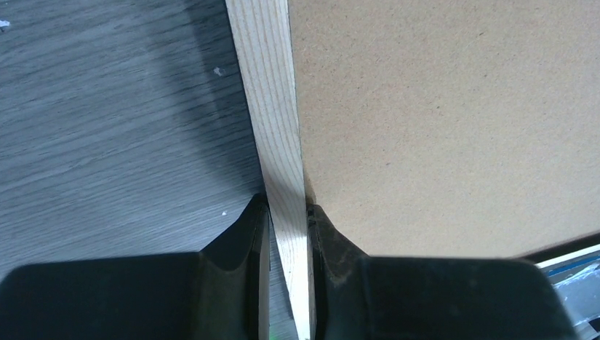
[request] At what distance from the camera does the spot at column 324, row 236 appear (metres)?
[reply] The spot at column 324, row 236 sits about 0.10 m away.
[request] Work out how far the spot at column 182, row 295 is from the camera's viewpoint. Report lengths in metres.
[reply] Roughly 0.03 m.
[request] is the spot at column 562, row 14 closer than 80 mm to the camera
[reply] No
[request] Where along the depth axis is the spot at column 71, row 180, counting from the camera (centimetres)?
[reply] It's roughly 12 cm from the lens.
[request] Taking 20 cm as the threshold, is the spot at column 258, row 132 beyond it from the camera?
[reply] No
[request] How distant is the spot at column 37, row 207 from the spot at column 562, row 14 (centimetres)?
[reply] Approximately 22 cm.
